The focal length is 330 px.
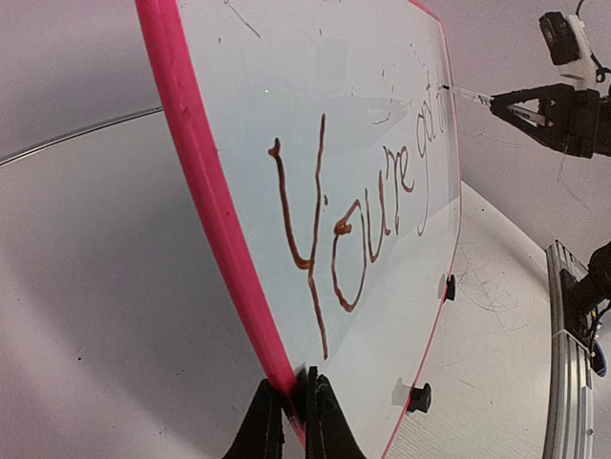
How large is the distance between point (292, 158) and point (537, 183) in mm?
739

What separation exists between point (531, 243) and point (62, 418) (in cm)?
81.7

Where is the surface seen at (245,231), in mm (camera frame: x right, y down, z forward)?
(-11, 2, 67)

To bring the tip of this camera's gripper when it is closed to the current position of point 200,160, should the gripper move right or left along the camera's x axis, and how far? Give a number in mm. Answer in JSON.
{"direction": "left", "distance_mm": 18}

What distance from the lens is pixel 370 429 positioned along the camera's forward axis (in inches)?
6.38

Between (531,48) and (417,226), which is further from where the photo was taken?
(531,48)

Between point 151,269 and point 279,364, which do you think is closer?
point 279,364

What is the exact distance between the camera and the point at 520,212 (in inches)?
24.95

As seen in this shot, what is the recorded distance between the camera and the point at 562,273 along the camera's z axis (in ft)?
1.721

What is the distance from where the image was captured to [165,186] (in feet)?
1.172

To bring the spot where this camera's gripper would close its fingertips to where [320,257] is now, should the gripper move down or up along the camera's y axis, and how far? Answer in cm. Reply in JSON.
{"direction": "up", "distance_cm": 4.2}

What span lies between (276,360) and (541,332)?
525 mm

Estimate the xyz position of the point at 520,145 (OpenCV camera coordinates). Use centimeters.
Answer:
(48.5, -16.9, 57.7)

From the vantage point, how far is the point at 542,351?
367 mm

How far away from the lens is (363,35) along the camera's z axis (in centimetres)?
11.5

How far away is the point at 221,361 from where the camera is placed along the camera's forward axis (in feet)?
0.801

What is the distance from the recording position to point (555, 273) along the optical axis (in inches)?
20.77

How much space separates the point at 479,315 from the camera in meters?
0.379

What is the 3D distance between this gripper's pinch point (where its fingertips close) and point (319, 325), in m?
0.022

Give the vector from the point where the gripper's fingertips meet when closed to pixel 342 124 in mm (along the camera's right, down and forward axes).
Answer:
(14, -84, 7)

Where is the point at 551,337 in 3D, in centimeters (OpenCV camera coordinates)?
(41.4, 18.4, 39.6)

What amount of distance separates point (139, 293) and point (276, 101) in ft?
0.805

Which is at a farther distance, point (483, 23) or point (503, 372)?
point (483, 23)

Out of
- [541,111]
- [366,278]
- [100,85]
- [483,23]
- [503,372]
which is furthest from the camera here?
[483,23]

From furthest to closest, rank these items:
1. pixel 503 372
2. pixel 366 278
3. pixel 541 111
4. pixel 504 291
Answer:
pixel 504 291 → pixel 503 372 → pixel 541 111 → pixel 366 278

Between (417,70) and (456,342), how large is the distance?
299mm

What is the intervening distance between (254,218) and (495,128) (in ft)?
2.356
